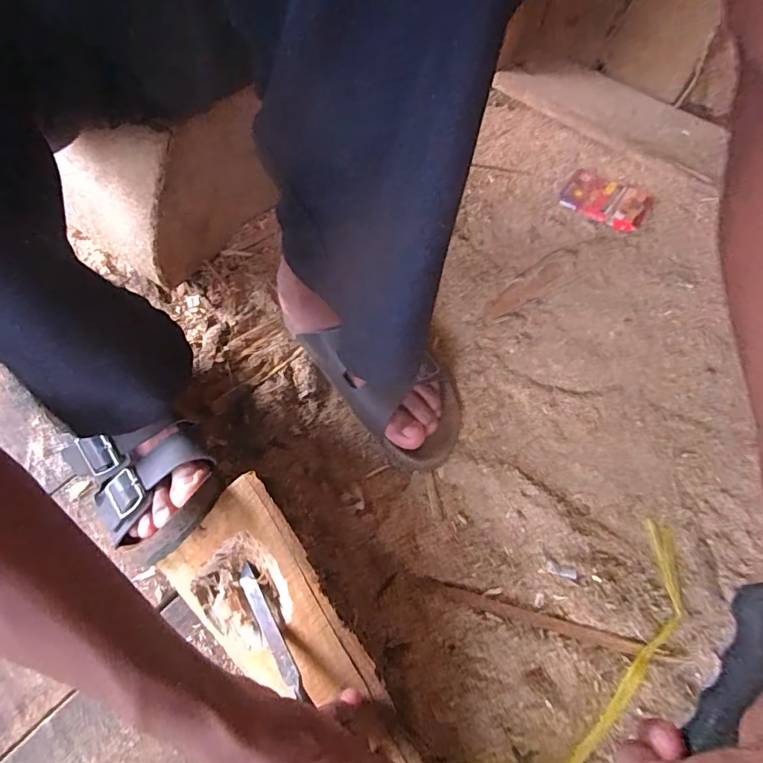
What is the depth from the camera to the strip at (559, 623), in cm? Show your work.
Edges: (413, 579), (680, 662)
Real size across the line of sight: about 21.9 cm
Apparent size = sqrt((680 - 413)^2 + (662 - 579)^2) = 280 px
Focal length: about 490 px
Depth = focal length * real size / apparent size = 490 * 21.9 / 280 = 38.3 cm
